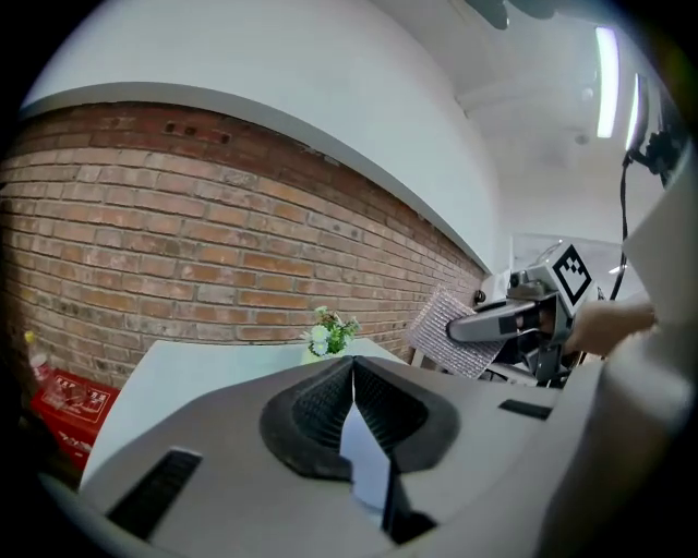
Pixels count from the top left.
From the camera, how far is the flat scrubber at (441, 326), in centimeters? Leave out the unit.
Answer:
17.9
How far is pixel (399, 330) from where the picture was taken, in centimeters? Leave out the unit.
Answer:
92.9
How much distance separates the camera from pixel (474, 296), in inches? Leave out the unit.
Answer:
76.2
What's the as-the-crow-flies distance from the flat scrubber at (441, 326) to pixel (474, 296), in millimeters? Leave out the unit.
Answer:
2389
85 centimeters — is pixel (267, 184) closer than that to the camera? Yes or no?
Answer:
Yes.
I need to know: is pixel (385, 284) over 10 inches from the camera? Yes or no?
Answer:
Yes.
